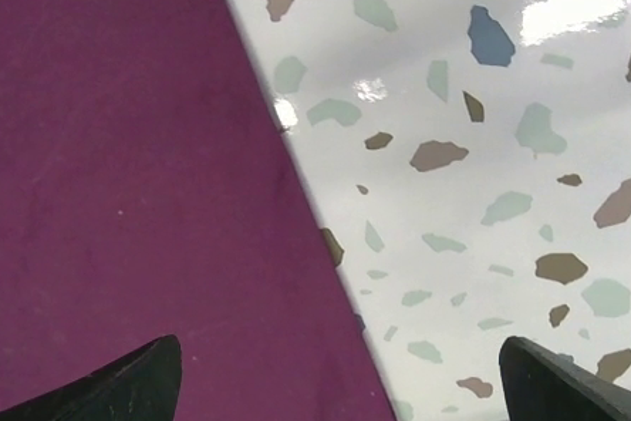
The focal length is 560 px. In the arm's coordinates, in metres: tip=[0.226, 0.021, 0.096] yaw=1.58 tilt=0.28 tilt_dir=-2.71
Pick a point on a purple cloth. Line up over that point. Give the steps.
Purple cloth: at (93, 196)
Where the gripper would land: (369, 194)
Error right in the picture: about -0.117 m
Error up in the picture: about -0.006 m
Picture right, in the arm's axes = (cos(yaw), sin(yaw)) = (cos(1.58), sin(1.58)) = (-0.009, 1.000)
Picture up, in the arm's axes = (-sin(yaw), cos(yaw)) = (-1.000, -0.009)
Move = error right * picture right + error up * picture up = -0.117 * (-0.009, 1.000) + (-0.006) * (-1.000, -0.009) = (0.007, -0.117) m
Goal = tip + move = (0.226, 0.021) + (0.007, -0.117) = (0.233, -0.096) m
Length of the move = sqrt(0.007^2 + (-0.117)^2) = 0.117 m
Already lined up (within 0.02 m)? 0.117 >= 0.02, so no
